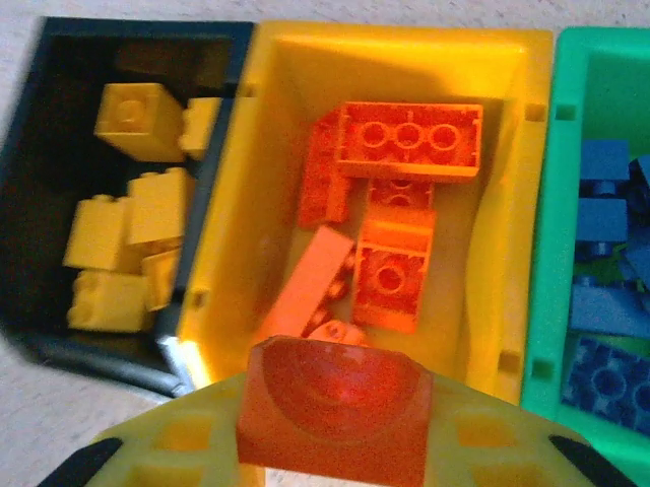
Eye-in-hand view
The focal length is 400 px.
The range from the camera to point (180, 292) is 0.156 metres.
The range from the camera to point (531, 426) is 0.065 metres.
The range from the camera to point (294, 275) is 0.192 metres.
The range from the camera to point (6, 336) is 0.200 metres.
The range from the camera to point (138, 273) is 0.232 metres.
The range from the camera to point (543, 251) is 0.132 metres.
